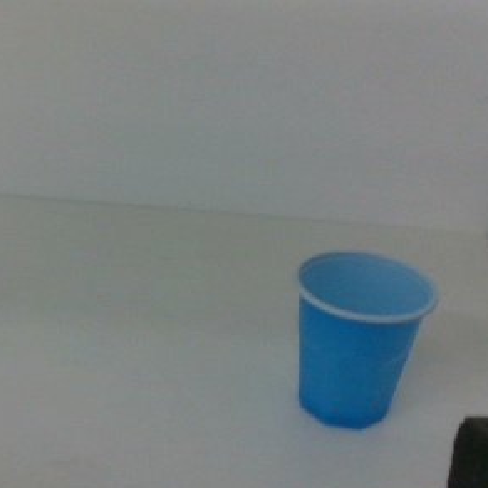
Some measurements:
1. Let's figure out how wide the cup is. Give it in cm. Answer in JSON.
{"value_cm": 5.5}
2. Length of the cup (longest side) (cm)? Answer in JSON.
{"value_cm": 9.0}
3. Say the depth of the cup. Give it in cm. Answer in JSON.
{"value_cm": 40.3}
